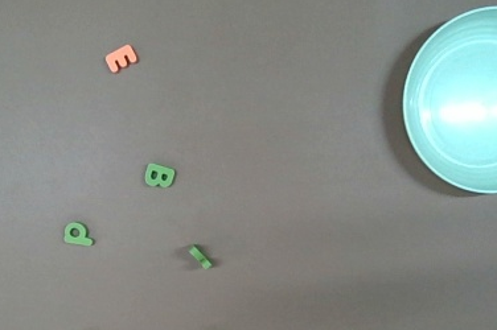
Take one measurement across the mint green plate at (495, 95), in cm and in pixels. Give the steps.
Actual size ≈ 19.7 cm
Opposite edges: (495, 7), (495, 192)
Size in pixels = 192 - 7 = 185 px
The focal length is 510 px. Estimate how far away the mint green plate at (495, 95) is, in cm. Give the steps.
Distance from the camera = focal length × actual size / size in pixels = 510 × 19.7 / 185 = 54.3 cm
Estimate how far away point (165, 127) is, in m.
0.57
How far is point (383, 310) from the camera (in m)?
0.59
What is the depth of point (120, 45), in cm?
56.7
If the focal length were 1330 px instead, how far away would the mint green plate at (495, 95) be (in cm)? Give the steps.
Distance from the camera = focal length × actual size / size in pixels = 1330 × 19.7 / 185 = 141.6 cm
